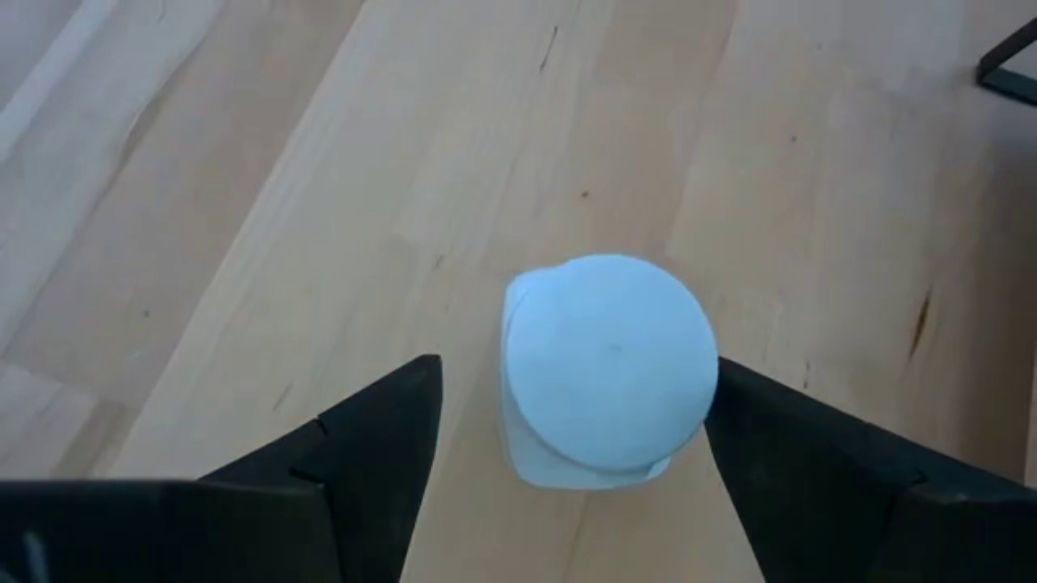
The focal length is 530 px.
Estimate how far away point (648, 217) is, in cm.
19.2
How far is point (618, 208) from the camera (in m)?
0.19
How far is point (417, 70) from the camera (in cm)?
20.0
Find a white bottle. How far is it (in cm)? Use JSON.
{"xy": [610, 361], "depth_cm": 9.1}
